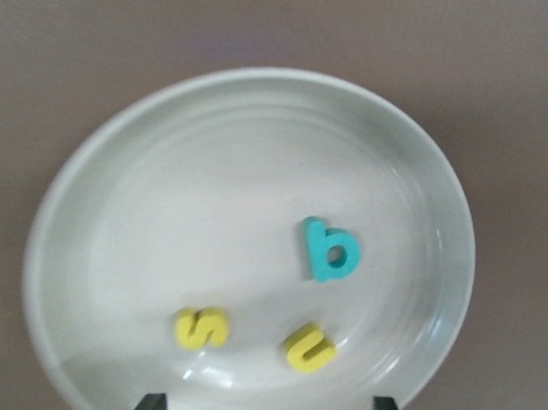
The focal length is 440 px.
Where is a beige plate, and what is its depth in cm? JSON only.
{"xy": [84, 184], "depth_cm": 17.3}
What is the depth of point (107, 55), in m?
0.173
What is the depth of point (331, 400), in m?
0.250
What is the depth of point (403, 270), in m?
0.228
